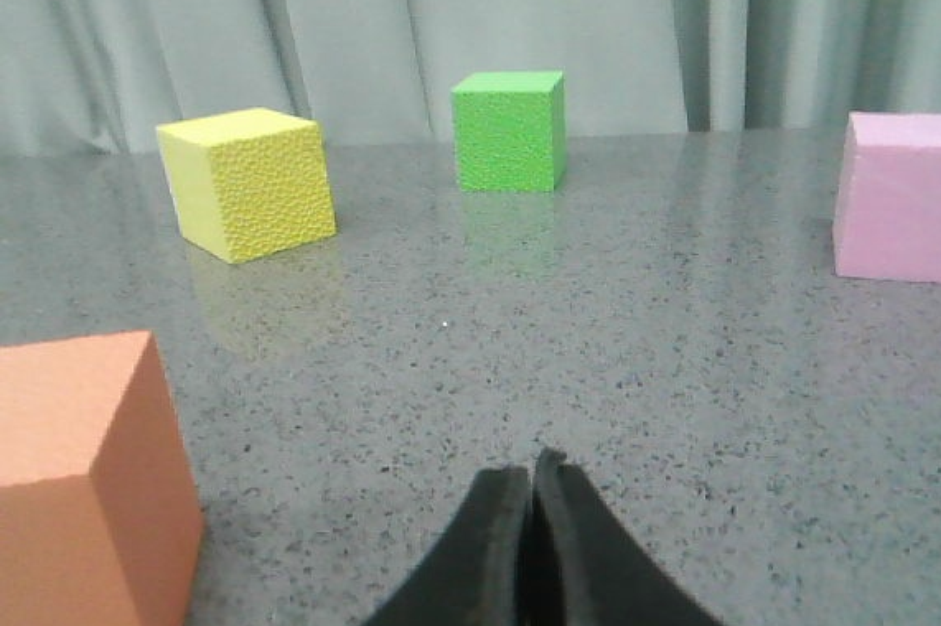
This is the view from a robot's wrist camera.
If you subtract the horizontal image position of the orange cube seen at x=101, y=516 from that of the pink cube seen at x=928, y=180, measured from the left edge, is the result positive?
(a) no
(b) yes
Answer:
b
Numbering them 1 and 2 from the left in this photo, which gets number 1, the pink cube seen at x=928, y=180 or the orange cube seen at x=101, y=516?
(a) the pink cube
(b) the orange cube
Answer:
b
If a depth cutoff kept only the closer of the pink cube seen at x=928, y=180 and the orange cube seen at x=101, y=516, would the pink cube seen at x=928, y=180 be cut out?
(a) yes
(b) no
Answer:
a
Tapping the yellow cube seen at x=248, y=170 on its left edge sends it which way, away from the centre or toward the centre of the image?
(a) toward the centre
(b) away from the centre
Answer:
a
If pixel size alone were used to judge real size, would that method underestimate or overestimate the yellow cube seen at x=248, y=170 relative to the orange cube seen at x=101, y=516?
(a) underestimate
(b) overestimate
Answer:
a
